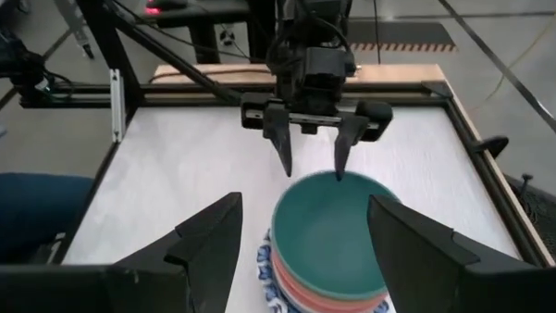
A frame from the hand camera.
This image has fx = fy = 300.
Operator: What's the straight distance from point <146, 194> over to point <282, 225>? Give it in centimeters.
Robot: Best guess: 32.3 cm.
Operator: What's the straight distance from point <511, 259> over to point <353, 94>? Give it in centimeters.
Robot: Best guess: 69.9 cm.
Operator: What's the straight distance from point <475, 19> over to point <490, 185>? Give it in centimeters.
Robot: Best guess: 312.3 cm.
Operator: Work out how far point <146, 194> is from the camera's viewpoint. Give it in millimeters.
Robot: Estimated at 553 mm.
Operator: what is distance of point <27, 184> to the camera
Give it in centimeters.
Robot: About 63.8 cm.
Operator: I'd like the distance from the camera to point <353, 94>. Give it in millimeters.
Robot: Point <353, 94> sits about 727 mm away.
